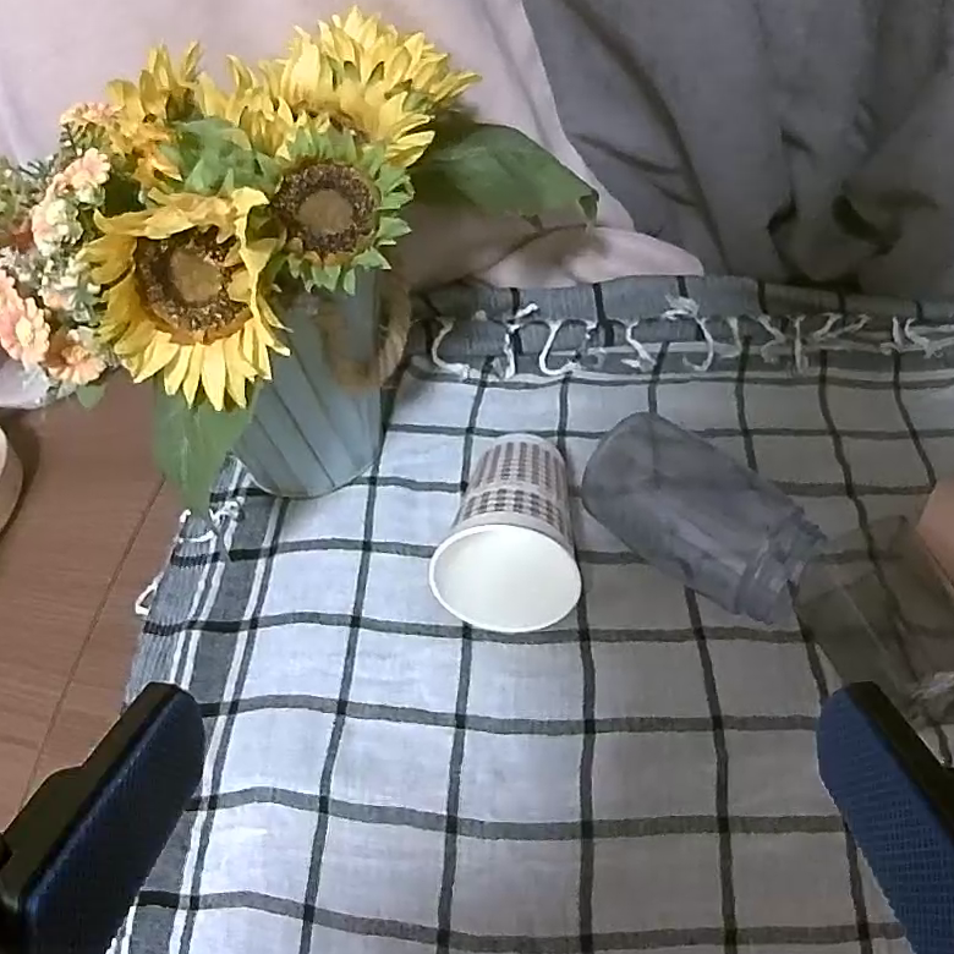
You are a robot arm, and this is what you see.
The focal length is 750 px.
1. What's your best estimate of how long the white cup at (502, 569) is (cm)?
around 9.8 cm
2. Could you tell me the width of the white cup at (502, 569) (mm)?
around 61 mm
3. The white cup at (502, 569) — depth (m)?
around 0.355 m
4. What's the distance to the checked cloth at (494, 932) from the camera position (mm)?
around 269 mm
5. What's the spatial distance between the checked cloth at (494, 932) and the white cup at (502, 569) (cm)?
around 16.8 cm
